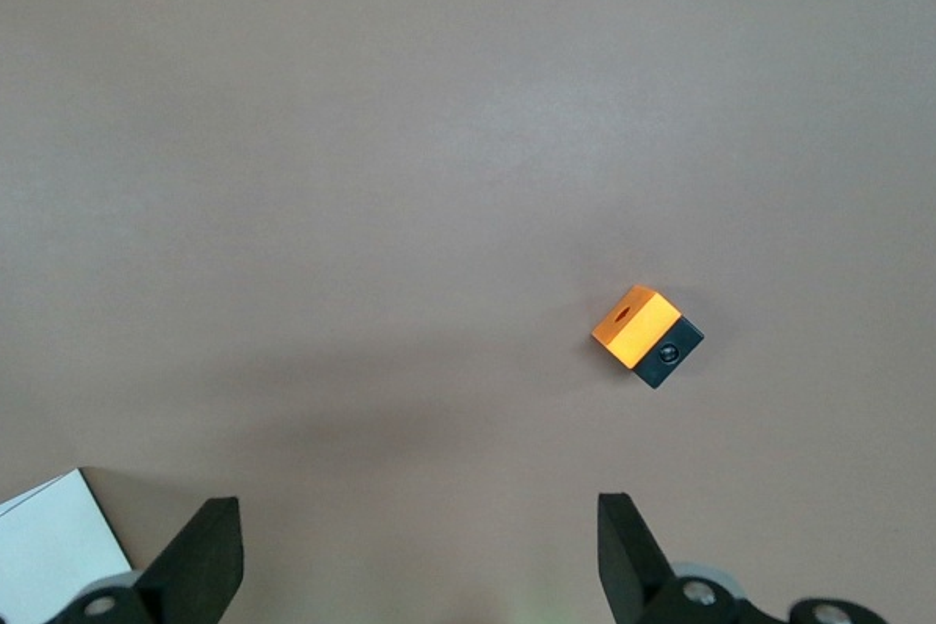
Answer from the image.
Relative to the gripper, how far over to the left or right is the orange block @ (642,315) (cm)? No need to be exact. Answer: 19 centimeters right to line up with the orange block @ (642,315).
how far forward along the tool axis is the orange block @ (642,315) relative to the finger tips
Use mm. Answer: Around 403 millimeters to go.
